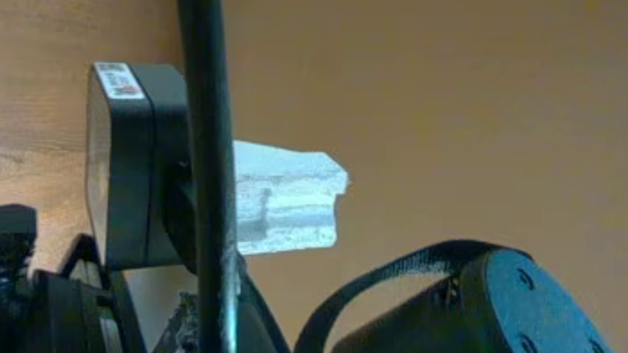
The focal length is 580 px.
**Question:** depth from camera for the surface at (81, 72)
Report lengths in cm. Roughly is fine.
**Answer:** ~64 centimeters

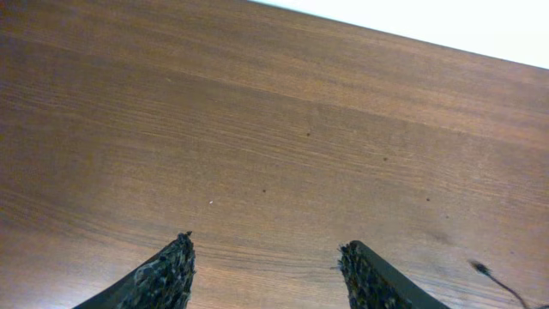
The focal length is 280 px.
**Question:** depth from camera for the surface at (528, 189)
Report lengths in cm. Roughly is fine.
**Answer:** ~46 centimeters

